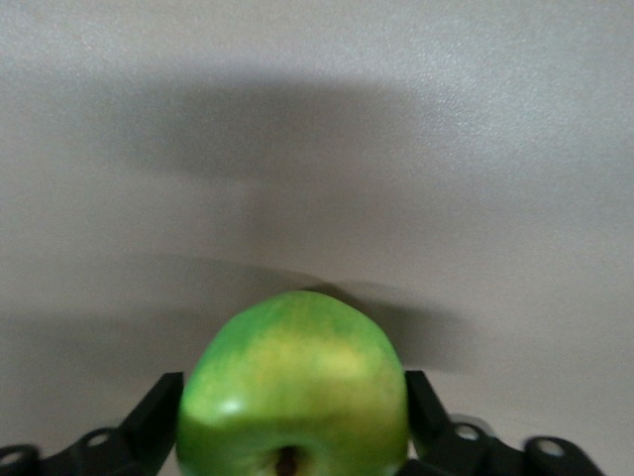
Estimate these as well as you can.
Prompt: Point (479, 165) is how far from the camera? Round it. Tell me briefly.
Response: Looking through the camera, point (479, 165) is about 14 centimetres away.

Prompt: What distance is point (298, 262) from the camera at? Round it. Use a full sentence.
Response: From where the picture was taken, point (298, 262) is about 16 centimetres away.

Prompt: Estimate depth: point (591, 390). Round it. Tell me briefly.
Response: Looking through the camera, point (591, 390) is about 17 centimetres away.

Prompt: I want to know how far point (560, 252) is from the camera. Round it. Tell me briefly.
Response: The depth at point (560, 252) is 15 centimetres.

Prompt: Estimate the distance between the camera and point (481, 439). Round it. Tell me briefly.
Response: The range from the camera to point (481, 439) is 10 centimetres.

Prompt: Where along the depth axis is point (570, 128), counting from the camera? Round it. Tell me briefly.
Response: The camera is separated from point (570, 128) by 13 centimetres.

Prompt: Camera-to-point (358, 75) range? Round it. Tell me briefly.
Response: The camera sees point (358, 75) at a depth of 14 centimetres.

